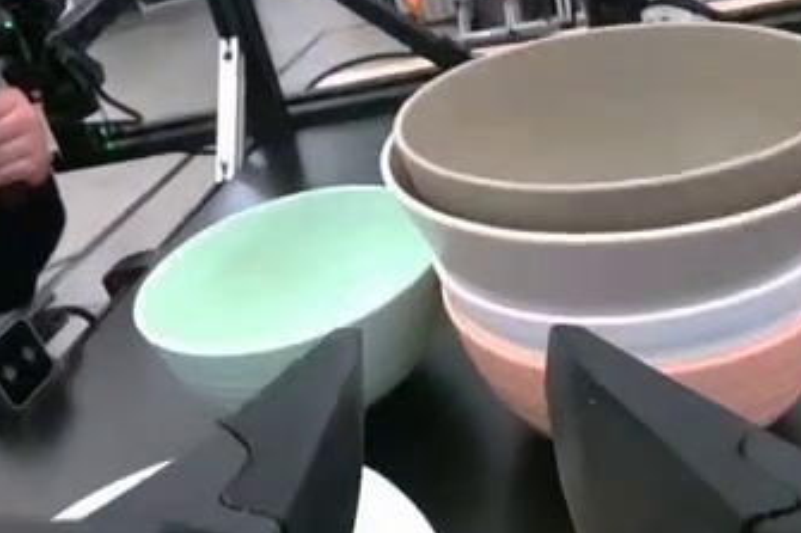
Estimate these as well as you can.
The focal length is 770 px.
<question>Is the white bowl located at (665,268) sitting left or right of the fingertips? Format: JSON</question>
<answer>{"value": "right"}</answer>
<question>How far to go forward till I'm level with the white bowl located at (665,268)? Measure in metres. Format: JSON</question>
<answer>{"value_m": 0.10}</answer>
